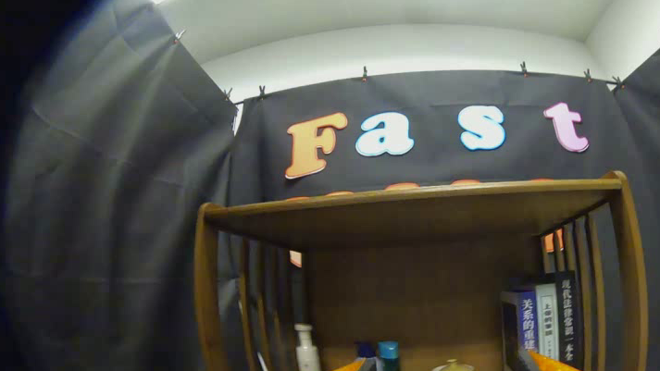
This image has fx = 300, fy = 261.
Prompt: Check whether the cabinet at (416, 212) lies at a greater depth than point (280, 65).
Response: No.

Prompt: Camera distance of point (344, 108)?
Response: Estimated at 144.7 cm.

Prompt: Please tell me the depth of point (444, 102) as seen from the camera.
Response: About 133.1 cm from the camera.

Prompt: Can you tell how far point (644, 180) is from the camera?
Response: Around 86.3 cm.

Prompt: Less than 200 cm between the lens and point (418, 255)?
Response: Yes.

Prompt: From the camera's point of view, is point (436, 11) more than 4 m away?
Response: No.

